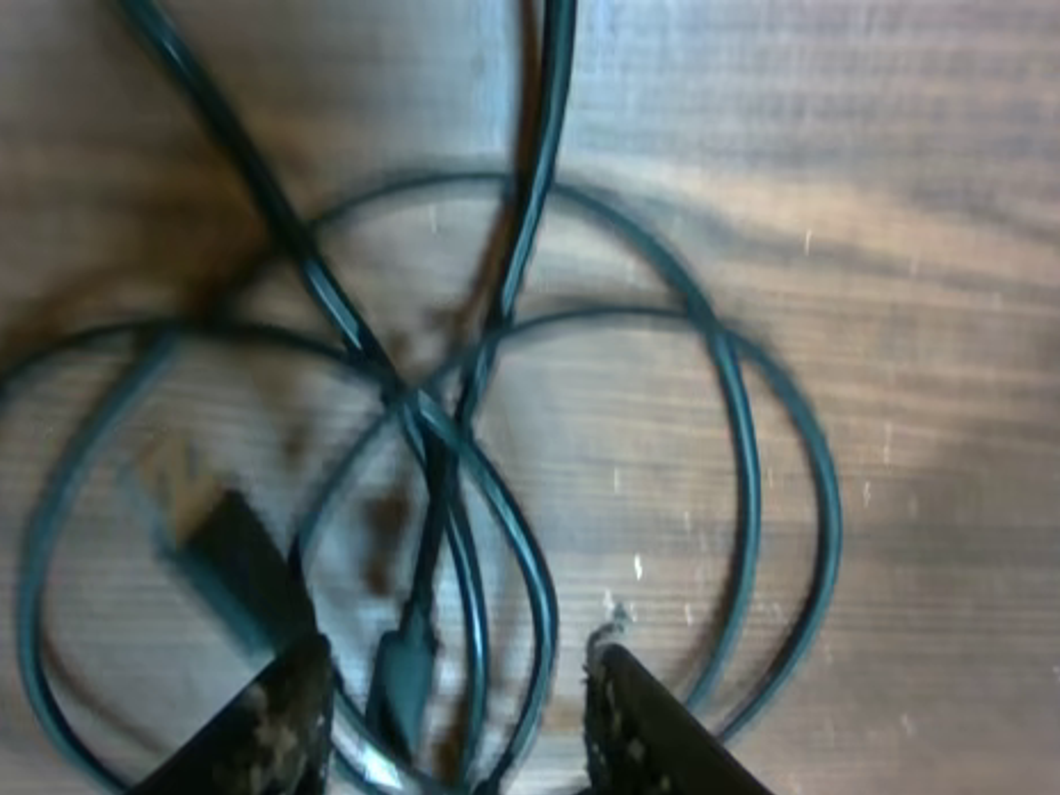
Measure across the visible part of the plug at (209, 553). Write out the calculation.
Actual size ~ 2.0 cm
Opposite edges: (178, 575), (259, 521)
Apparent size = sqrt((259 - 178)**2 + (575 - 521)**2) = 97 px
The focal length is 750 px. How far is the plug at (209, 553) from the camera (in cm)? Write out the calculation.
Depth = focal length * actual size / apparent size = 750 * 2.0 / 97 = 15.5 cm
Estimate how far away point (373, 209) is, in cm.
12.6
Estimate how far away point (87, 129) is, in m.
0.115
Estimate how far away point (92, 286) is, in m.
0.124
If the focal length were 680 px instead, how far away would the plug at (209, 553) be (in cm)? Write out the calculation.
Depth = focal length * actual size / apparent size = 680 * 2.0 / 97 = 14.0 cm
